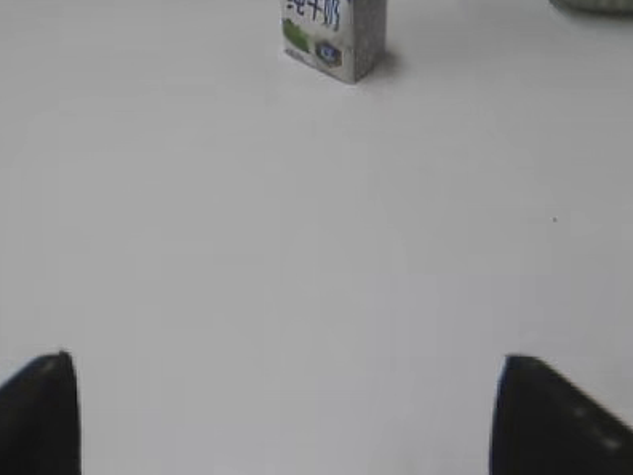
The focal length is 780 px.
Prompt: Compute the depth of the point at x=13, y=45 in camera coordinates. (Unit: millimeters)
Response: About 559 mm.

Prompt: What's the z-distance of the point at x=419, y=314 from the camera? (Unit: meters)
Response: Roughly 0.401 m.

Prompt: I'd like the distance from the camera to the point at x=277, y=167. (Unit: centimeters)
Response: Roughly 46.9 cm from the viewpoint.

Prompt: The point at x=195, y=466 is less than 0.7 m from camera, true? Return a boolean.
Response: True

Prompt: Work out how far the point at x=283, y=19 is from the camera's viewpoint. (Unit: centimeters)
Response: Estimated at 51.1 cm.

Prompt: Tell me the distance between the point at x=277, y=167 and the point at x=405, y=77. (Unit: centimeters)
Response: I get 11.2 cm.

